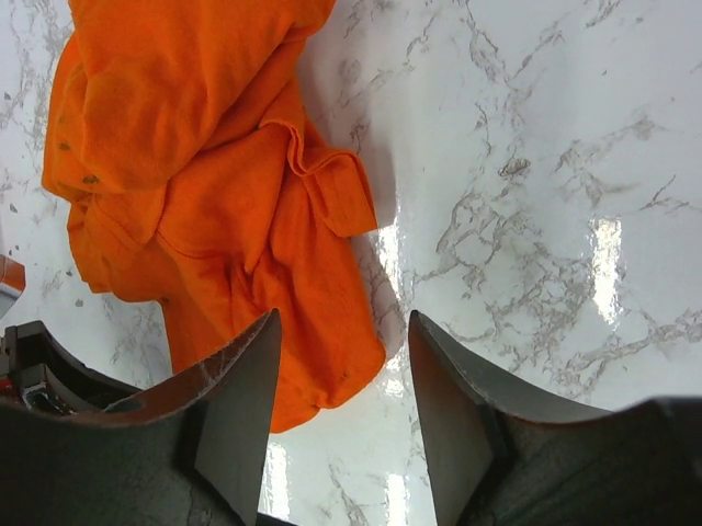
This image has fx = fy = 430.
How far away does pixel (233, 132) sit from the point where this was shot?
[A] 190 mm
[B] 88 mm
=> [A] 190 mm
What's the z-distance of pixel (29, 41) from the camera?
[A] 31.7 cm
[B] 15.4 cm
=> [A] 31.7 cm
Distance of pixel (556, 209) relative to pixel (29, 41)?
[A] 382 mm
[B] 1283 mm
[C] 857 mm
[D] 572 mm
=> [A] 382 mm
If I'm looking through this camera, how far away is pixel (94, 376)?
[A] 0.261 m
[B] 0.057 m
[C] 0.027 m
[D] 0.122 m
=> [A] 0.261 m
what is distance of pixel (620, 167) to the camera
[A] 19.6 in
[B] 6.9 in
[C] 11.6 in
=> [B] 6.9 in
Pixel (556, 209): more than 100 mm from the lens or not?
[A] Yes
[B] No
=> [A] Yes
